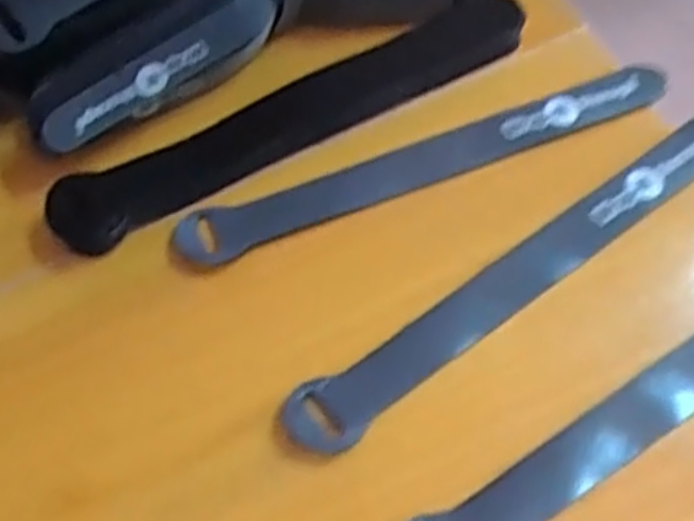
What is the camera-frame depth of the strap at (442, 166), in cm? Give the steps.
Edges: (176, 248), (664, 85)
Actual span across the line of sight ≈ 19.9 cm
Apparent span = sqrt((664 - 176)^2 + (248 - 85)^2) = 515 px
Focal length ≈ 850 px
Depth = focal length * actual span / apparent span = 850 * 19.9 / 515 = 32.8 cm
